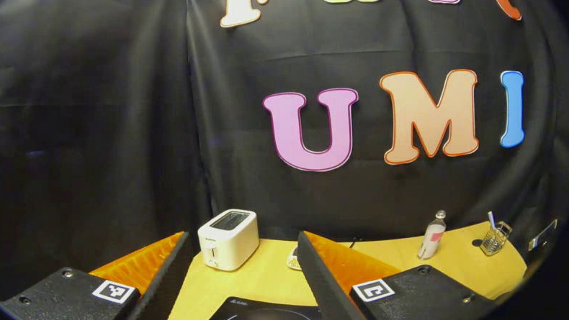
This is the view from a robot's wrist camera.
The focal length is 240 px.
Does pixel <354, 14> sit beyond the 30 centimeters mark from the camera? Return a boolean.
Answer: true
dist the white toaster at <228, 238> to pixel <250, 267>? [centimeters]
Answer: Somewhere around 16.2 centimeters.
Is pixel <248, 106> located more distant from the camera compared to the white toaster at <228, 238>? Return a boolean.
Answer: true
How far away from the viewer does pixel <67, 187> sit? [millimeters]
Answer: About 362 millimeters.
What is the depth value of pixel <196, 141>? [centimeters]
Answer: Close to 83.1 centimeters.
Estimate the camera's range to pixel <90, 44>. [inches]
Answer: That's 14.7 inches.
